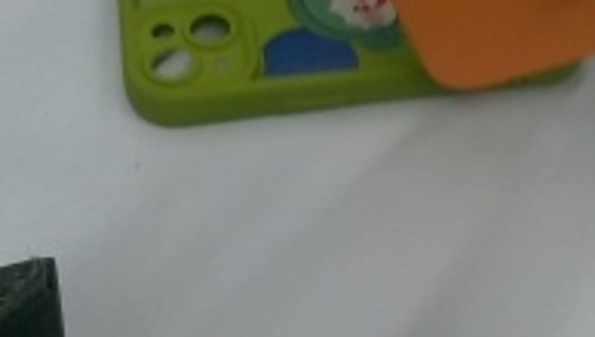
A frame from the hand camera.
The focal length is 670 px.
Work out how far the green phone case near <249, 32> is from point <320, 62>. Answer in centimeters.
About 2.3 centimeters
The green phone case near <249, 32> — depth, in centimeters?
About 20.8 centimeters
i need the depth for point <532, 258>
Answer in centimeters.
About 18.3 centimeters
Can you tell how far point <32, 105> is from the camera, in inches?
About 8.1 inches
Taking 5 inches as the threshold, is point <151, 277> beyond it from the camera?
Yes
